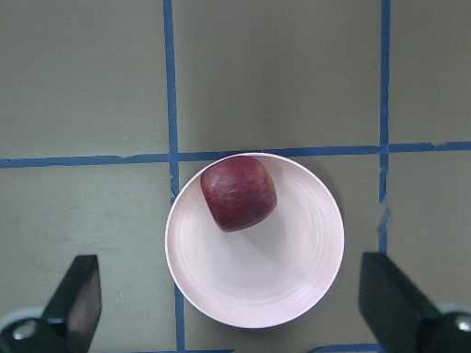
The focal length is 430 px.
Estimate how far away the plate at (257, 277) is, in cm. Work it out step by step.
Real size ≈ 19.7 cm
Opposite edges: (165, 240), (343, 240)
Size in pixels = 343 - 165 = 178 px
Depth = focal length × real size / size in pixels = 430 × 19.7 / 178 = 47.6 cm
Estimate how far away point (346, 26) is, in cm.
48.1
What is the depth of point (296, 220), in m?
0.50
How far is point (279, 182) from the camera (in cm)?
49.0
